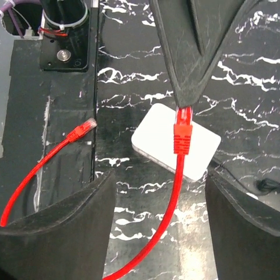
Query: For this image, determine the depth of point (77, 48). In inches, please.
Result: approximately 16 in
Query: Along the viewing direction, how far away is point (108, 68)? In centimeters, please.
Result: approximately 39 cm
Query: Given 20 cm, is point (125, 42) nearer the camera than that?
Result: no
